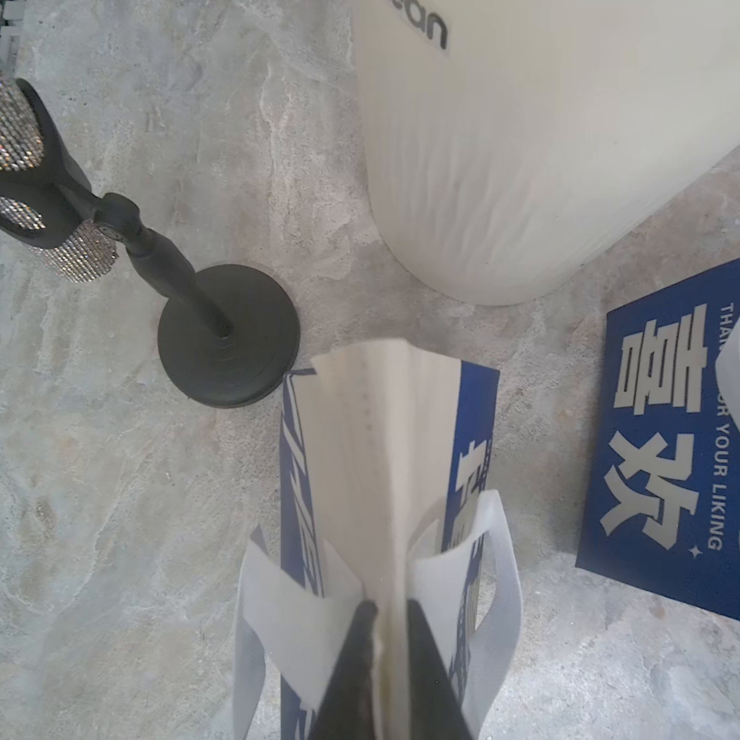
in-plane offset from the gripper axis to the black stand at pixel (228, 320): Left 4.9 inches and down 1.6 inches.
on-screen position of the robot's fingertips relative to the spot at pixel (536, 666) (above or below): Above.
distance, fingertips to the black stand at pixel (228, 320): 11.5 inches.
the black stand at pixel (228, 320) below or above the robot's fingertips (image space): Above.
